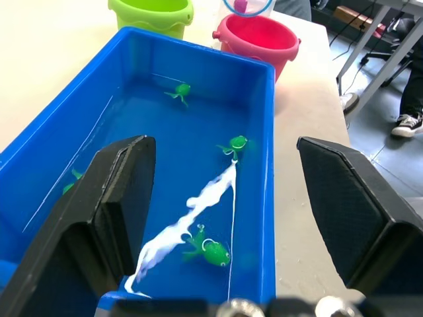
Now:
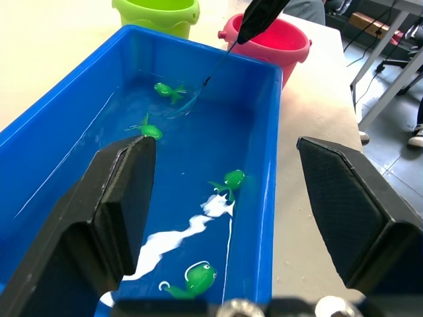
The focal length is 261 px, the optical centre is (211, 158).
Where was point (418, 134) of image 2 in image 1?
[401, 124]
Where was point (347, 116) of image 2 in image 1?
[335, 110]
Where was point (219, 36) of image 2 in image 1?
[214, 36]
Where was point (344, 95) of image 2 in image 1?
[332, 89]
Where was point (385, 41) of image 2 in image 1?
[369, 34]
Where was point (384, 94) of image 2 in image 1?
[369, 86]
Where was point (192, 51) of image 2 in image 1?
[189, 52]
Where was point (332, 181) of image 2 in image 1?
on the gripper
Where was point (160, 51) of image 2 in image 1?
[158, 52]
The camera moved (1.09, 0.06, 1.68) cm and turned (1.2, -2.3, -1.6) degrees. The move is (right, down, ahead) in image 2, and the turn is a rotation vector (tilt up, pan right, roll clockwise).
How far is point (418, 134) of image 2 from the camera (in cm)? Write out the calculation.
Match in image 1: (401, 124)
Lens distortion: too large to triangulate
Estimated depth ≈ 150.4 cm
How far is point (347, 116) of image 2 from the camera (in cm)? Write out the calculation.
Match in image 1: (335, 110)
Lens distortion: small
Without the rotation = (335, 110) rotated by (-1.2, 2.3, 1.6) degrees = (349, 118)
Disparity in x = 349 − 347 = 2 px, too small to triangulate
Estimated depth ≈ 40.7 cm
